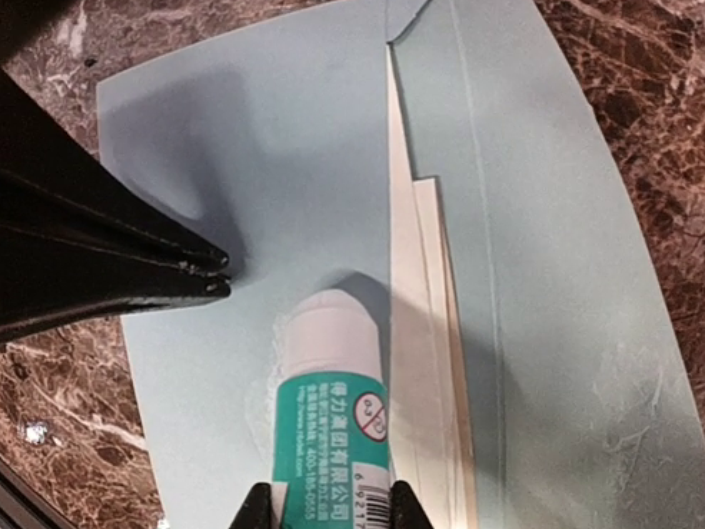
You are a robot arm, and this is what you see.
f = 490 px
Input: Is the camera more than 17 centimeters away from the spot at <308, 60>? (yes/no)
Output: No.
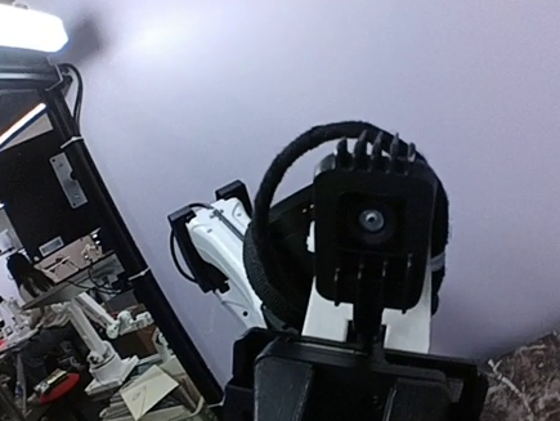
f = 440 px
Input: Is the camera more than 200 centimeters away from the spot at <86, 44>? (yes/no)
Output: No.
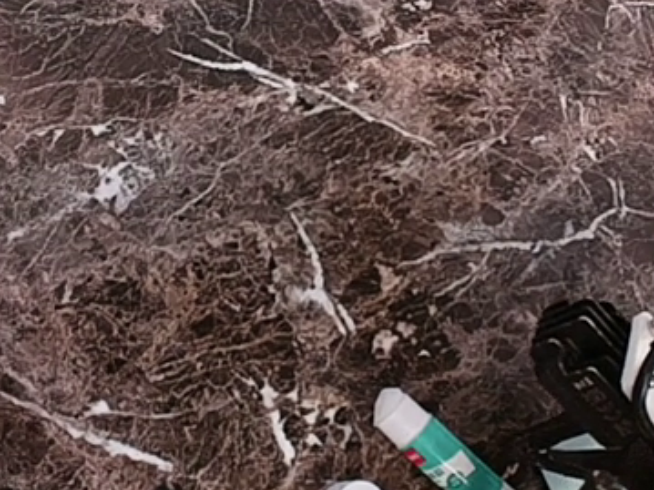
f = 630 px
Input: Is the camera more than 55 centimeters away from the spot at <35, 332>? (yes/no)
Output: No.
